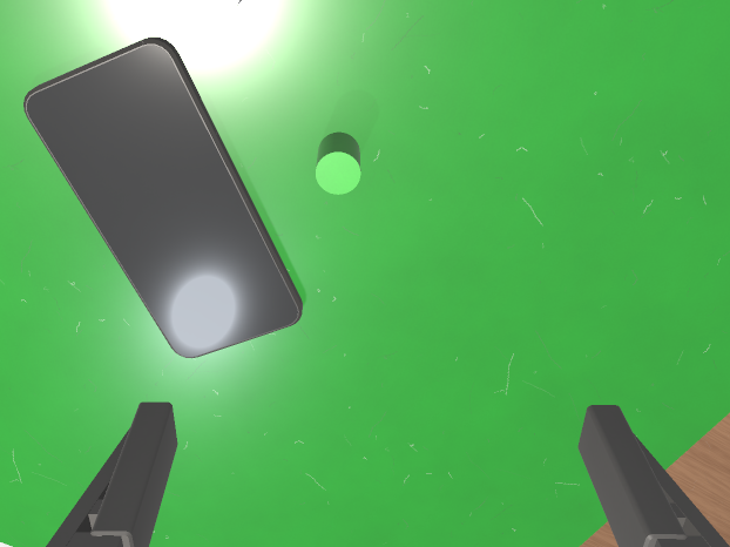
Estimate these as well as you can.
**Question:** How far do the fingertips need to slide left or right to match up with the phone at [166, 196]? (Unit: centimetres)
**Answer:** Left by 8.7 cm.

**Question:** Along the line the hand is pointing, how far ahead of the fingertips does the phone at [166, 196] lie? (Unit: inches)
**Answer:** 6.5 in.

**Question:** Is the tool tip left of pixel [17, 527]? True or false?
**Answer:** False.

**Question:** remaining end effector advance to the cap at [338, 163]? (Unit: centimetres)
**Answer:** 14.7 cm.

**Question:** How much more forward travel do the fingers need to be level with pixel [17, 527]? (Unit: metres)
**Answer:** 0.172 m.

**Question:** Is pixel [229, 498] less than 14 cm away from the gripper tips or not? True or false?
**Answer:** False.

